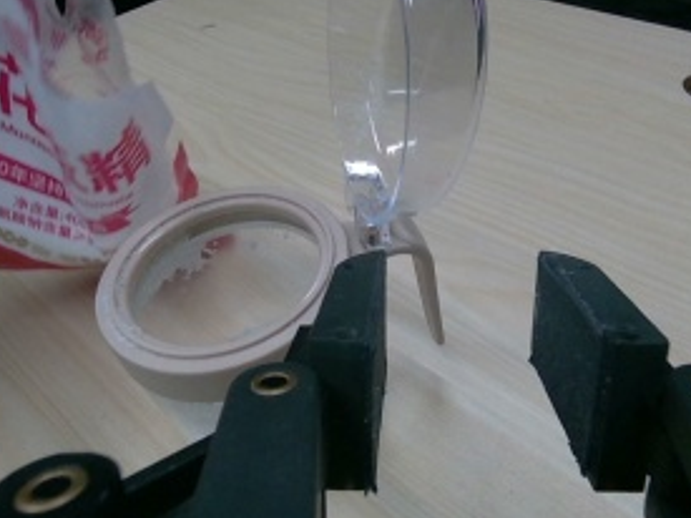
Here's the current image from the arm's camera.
Of the point at [204, 164] and the jar near [222, 290], the lower depth value goes to the jar near [222, 290].
Of the point at [569, 54] and the point at [81, 426], the lower depth value goes to the point at [81, 426].
The point at [81, 426] and the point at [621, 453] sit about 24.3 centimeters from each other.
The estimated distance from the point at [594, 426] to the jar near [222, 290] is 24.7 centimeters.
The depth at the point at [611, 463] is 7.4 centimeters.
The range from the camera to the point at [594, 426] is 7.3 centimeters.
The distance separating the point at [569, 54] and the point at [611, 463] is roughly 43.3 centimeters.
From the viewpoint of this photo, the point at [345, 443] is 7.5 centimeters away.
